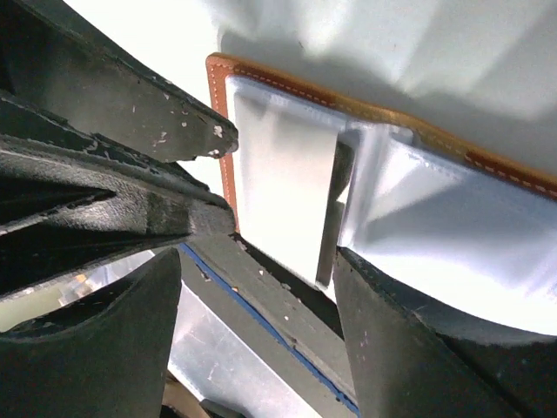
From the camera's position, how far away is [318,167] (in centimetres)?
14.0

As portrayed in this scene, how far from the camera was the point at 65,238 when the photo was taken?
106 millimetres

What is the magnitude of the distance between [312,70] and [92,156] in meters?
0.08

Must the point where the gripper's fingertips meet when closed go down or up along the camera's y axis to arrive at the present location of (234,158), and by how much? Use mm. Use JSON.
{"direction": "up", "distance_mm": 41}

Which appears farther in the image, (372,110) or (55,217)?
(372,110)

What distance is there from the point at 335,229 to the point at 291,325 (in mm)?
116

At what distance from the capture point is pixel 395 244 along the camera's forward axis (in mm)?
136

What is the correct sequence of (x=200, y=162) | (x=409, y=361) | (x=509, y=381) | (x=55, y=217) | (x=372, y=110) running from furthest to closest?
(x=200, y=162), (x=372, y=110), (x=55, y=217), (x=409, y=361), (x=509, y=381)

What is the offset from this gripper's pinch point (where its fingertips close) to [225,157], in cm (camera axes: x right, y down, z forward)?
(-1.6, -4.3, 2.9)

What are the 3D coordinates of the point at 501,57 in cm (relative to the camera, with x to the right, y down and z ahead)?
(5.4, -3.7, 9.3)

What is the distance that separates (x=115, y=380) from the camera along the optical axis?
3.08 inches

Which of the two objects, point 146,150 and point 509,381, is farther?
point 146,150

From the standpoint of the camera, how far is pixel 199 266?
0.919ft

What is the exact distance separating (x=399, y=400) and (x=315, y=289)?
0.410ft

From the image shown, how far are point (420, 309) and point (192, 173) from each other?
0.16 meters

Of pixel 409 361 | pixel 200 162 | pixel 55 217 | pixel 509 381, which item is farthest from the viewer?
pixel 200 162

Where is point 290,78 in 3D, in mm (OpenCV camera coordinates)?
(4, -46, 134)

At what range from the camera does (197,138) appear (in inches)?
5.14

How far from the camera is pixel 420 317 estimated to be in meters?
0.08

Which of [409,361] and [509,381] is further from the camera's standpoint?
[409,361]

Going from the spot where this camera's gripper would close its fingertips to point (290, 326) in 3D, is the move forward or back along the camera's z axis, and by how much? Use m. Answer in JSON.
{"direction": "forward", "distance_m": 0.098}

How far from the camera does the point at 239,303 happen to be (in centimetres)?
27.6

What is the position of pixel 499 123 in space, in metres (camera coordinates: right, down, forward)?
(0.059, -0.023, 0.102)

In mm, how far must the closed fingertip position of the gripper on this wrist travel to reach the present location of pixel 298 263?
44

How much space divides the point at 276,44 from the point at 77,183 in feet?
0.27

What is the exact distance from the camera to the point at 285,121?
13.7cm

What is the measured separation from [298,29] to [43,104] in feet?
0.28
